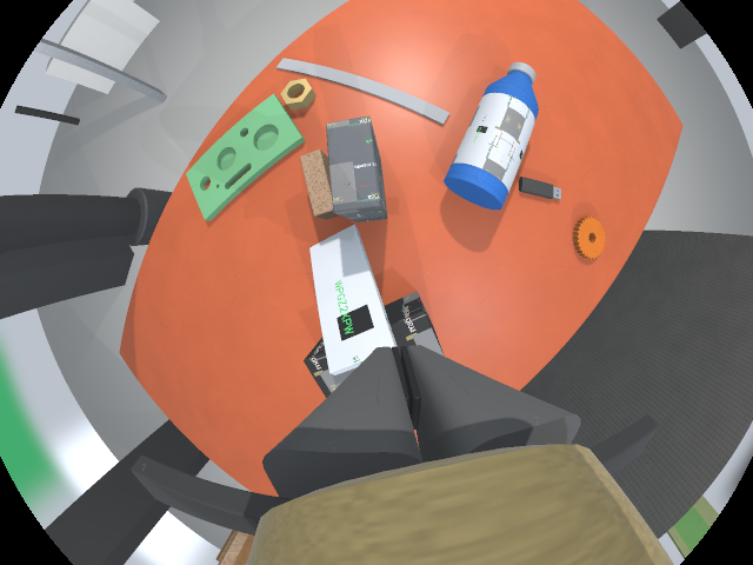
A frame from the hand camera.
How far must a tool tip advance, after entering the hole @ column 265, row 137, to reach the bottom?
around 0.009 m
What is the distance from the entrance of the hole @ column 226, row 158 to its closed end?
around 0.008 m
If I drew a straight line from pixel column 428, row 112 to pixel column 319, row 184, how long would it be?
around 0.137 m
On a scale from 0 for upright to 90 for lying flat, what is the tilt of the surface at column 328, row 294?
around 47°
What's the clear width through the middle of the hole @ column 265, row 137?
around 0.032 m
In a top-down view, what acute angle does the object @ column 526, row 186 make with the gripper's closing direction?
around 6°
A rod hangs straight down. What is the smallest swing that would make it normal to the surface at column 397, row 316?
around 89°
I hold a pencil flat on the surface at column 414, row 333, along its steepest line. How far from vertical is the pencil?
around 90°
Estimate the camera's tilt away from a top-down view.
around 11°
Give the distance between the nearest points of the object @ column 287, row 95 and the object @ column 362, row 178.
around 0.089 m
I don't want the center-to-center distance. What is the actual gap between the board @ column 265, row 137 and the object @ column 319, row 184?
around 0.033 m
